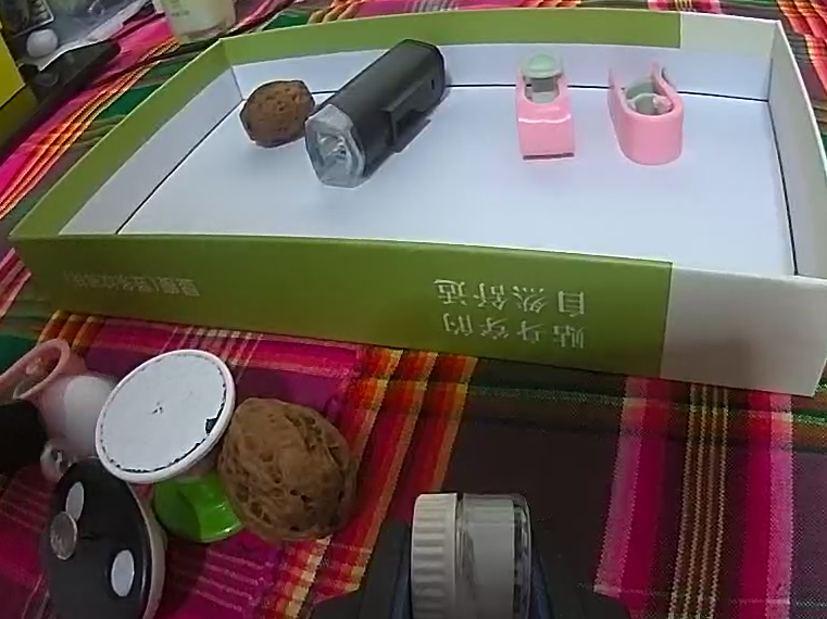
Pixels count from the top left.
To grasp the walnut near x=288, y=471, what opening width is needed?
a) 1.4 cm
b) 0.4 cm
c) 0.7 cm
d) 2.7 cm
d

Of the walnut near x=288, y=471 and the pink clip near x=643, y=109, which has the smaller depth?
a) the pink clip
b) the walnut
b

